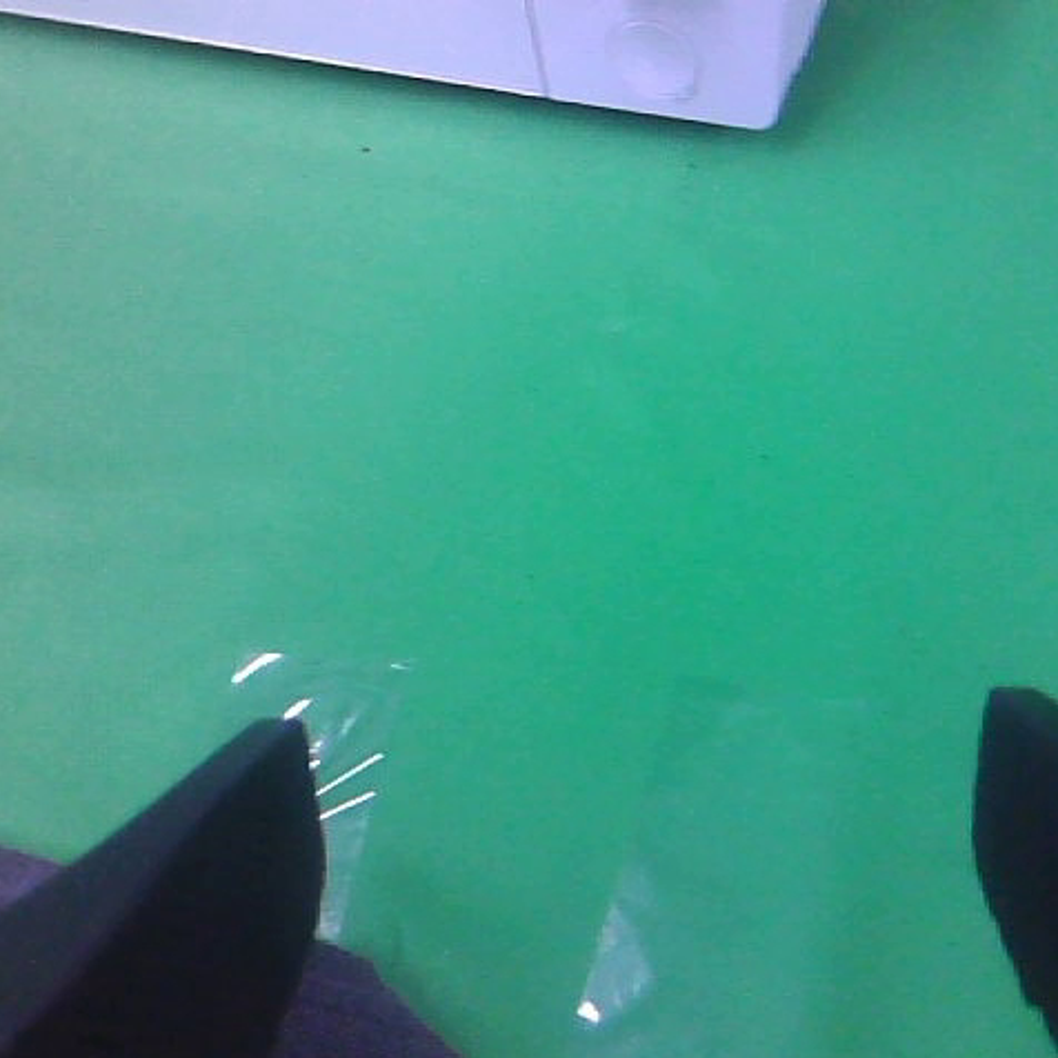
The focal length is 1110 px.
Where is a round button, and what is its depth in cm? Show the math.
Location: (659, 65)
Edges: (612, 61), (699, 61)
Size in the image = 699 − 612 = 87 px
Actual size ≈ 3.3 cm
Distance = focal length × actual size / size in the image = 1110 × 3.3 / 87 = 42.1 cm
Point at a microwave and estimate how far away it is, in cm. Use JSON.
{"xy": [707, 61], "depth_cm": 39.5}
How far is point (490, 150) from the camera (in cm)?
44.2
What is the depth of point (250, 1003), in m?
0.101
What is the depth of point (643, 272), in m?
0.410
